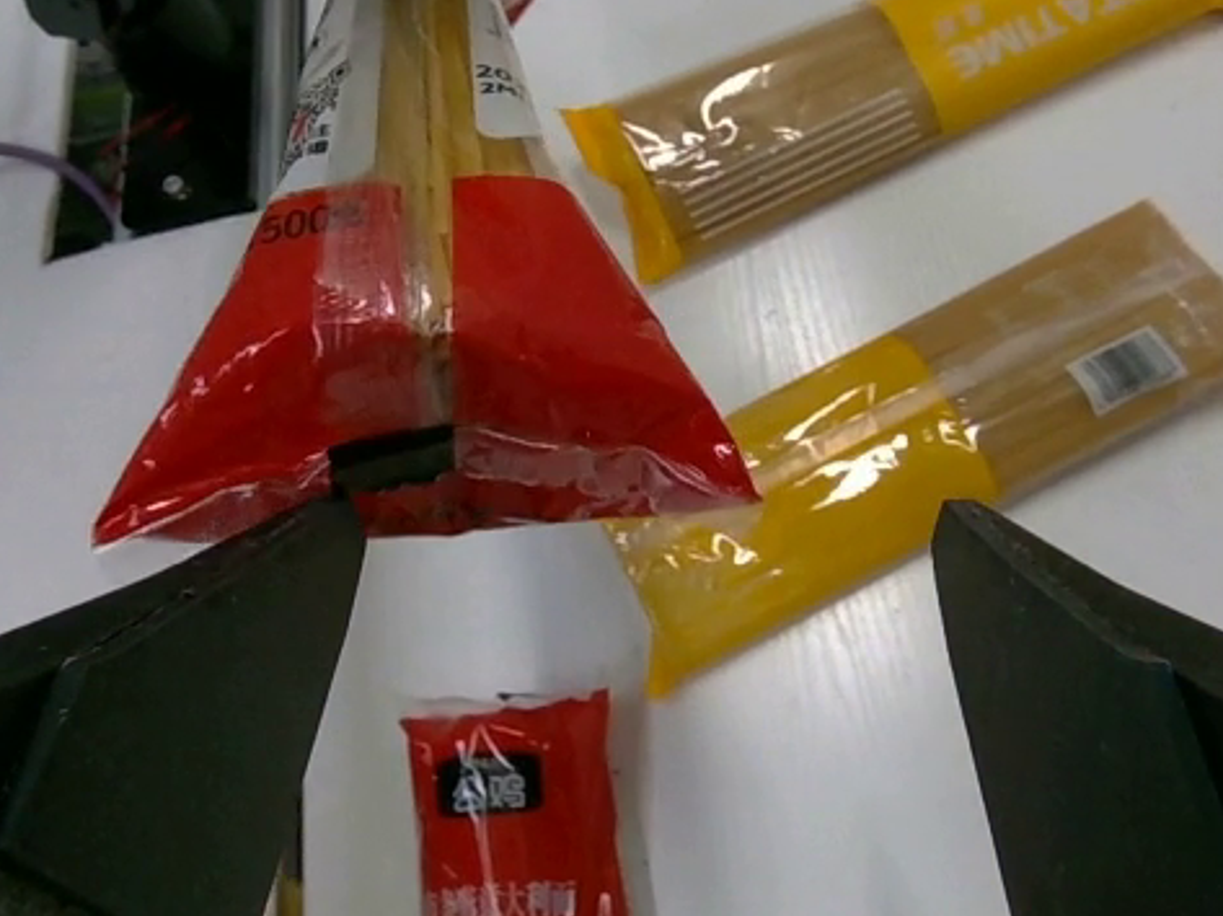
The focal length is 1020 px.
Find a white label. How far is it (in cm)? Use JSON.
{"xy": [1133, 366], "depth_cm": 38.6}
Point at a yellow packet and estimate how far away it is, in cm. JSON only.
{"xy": [738, 146], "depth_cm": 45.1}
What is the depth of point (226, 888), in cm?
10.8
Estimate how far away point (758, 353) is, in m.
0.44
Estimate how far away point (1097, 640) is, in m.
0.09
